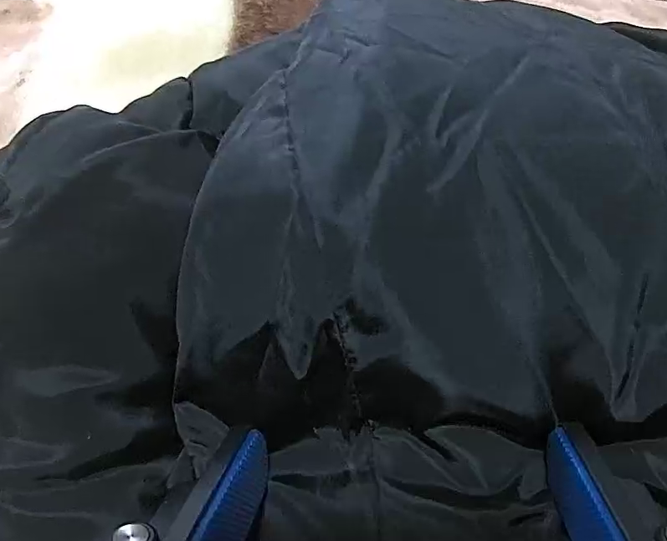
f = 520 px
What depth does the camera see pixel (x=437, y=379) at? No need to be exact. Write numbers in words.
=> Ten centimetres.
The bulky black jacket at pixel (x=499, y=232) — depth? No need to be exact. Write numbers in words.
=> Ten centimetres.
Estimate the distance between the camera and pixel (x=508, y=287). No need to be exact. Write numbers in words.
=> Ten centimetres.
If I'm looking through this camera, how far away is pixel (x=516, y=405)? No need to be exact. Write numbers in words.
=> Ten centimetres.
From this vantage point, how far off is pixel (x=364, y=432)? No need to be exact. Write numbers in words.
=> Ten centimetres.
Please give distance of pixel (x=516, y=405) from the bulky black jacket at pixel (x=499, y=232). No need to be exact. Write numbers in words.
=> Four centimetres.
Could you estimate how far pixel (x=84, y=508) is from the camera? No need to be exact. Write numbers in words.
=> Ten centimetres.
What's the depth of pixel (x=323, y=165) in this frame? No need to be exact. Write numbers in words.
=> Eleven centimetres.
